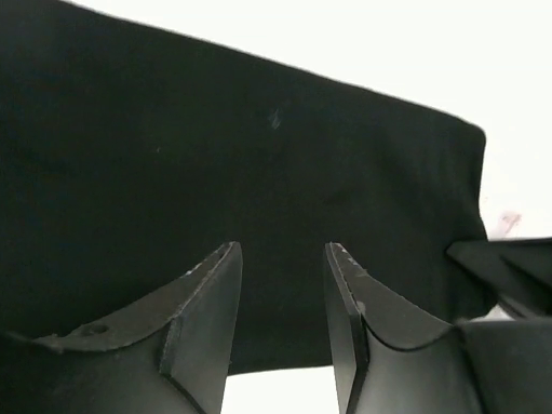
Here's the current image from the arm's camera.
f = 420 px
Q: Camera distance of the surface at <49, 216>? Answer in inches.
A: 6.6 inches
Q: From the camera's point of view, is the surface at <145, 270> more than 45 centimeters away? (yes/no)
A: no
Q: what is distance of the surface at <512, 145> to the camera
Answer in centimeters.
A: 38.2 centimeters
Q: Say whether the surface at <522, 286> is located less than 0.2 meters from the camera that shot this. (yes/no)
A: no
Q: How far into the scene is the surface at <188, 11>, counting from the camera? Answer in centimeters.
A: 22.4 centimeters
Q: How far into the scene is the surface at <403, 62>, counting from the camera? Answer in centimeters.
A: 31.0 centimeters
